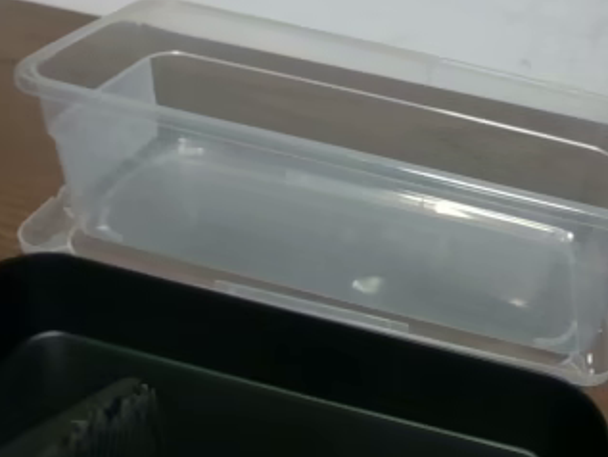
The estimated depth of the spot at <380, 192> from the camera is 29 cm.
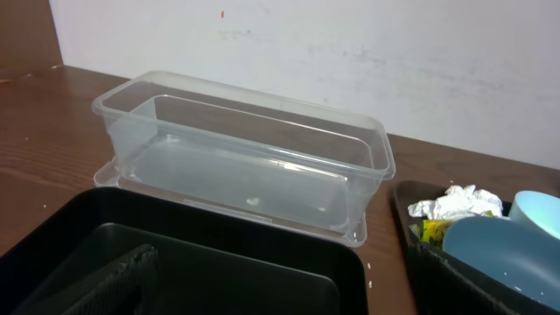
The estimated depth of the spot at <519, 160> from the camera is 61 cm.
